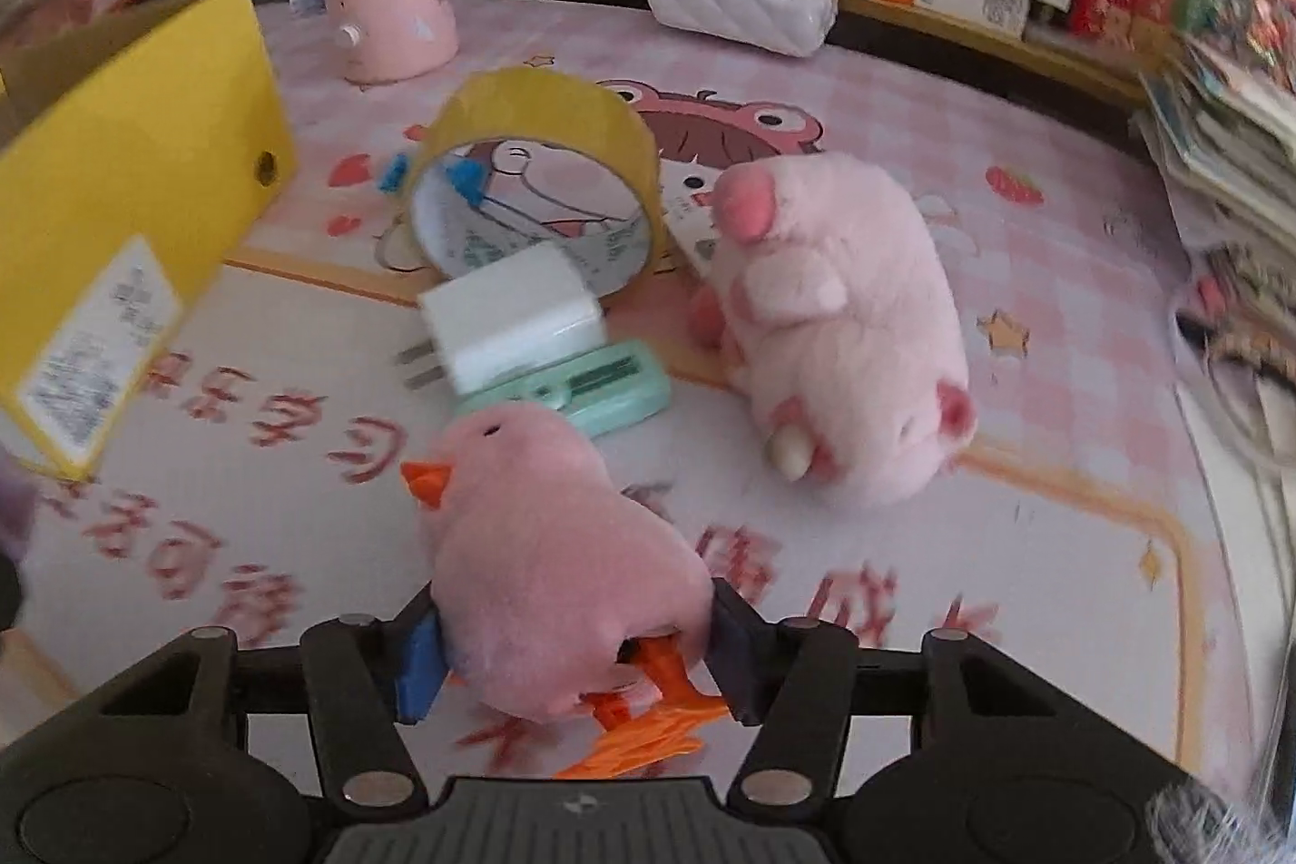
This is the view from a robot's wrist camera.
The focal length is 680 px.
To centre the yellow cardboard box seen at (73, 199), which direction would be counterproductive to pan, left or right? right
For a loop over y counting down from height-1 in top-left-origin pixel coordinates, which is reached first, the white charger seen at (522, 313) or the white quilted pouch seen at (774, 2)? the white charger
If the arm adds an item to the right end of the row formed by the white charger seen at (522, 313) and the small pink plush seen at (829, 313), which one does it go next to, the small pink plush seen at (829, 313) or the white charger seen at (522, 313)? the small pink plush
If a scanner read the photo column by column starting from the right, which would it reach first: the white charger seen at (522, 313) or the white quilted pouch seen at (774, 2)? the white quilted pouch
